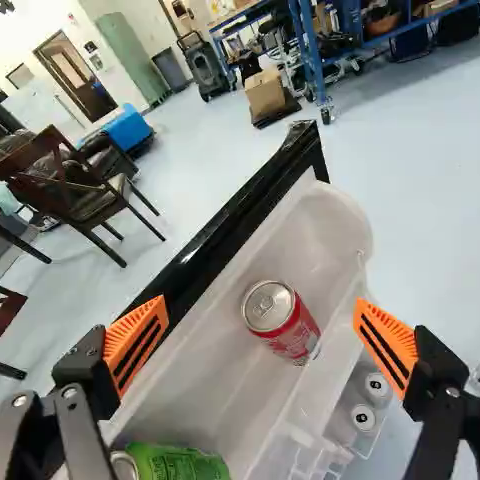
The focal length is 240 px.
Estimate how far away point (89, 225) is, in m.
1.593
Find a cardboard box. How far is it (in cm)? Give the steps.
Location: (263, 87)
Edges: (247, 96), (281, 87)
Size in the image = sqrt((281 - 247)^2 + (96 - 87)^2) = 35 px
Real size: about 35.5 cm
Depth = focal length * real size / size in the image = 240 * 35.5 / 35 = 243.4 cm
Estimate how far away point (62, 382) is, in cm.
10.0
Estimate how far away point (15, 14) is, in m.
4.082
